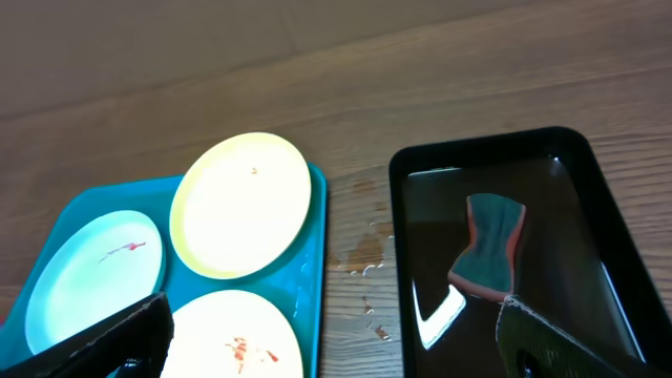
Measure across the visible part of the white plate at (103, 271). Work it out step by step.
True span ~ 17.7 cm
Opposite edges: (27, 307), (159, 237)
Span in pixels = sqrt((159 - 27)**2 + (307 - 237)**2) = 149 px
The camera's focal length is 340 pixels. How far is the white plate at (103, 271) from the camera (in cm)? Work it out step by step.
Distance from the camera = focal length * true span / span in pixels = 340 * 17.7 / 149 = 40.4 cm
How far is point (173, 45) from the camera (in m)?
0.576
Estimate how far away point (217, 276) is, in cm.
36.8
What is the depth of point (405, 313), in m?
0.313
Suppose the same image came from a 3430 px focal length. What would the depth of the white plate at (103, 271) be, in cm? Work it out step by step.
Distance from the camera = focal length * true span / span in pixels = 3430 * 17.7 / 149 = 407.5 cm
